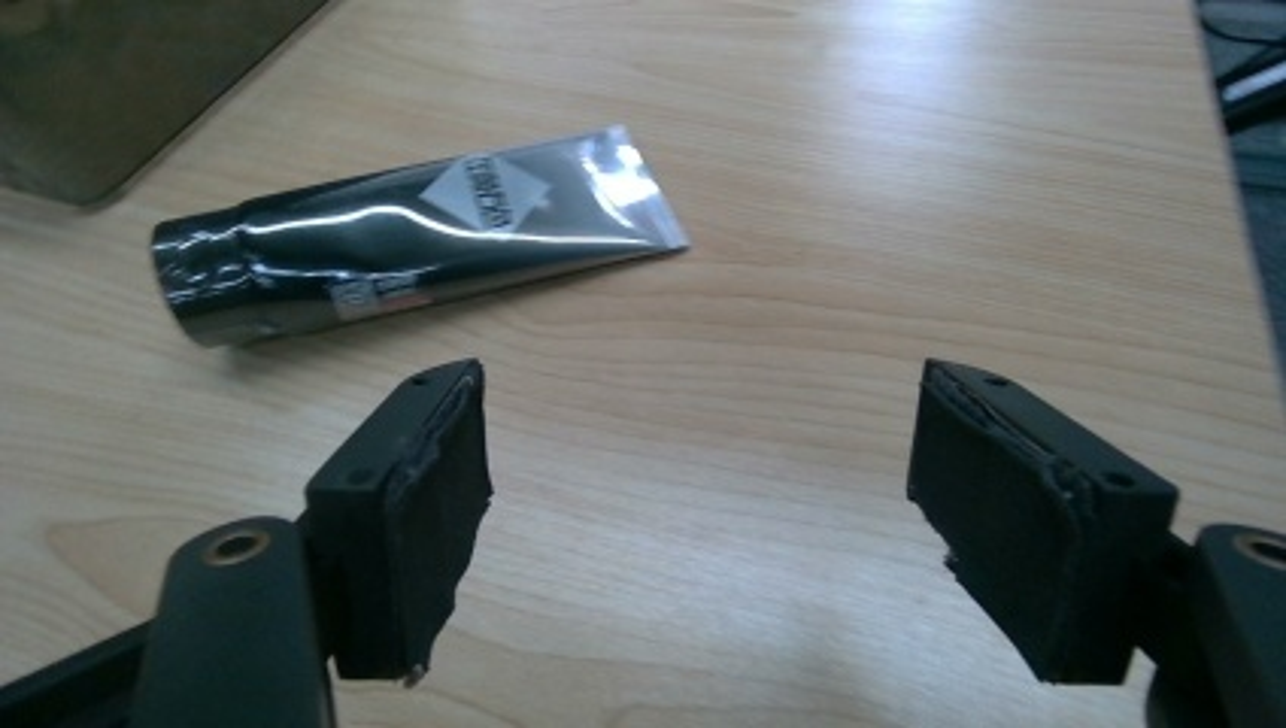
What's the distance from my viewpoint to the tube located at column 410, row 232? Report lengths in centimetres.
About 19.0 centimetres.

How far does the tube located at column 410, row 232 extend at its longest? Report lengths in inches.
5.8 inches, roughly.

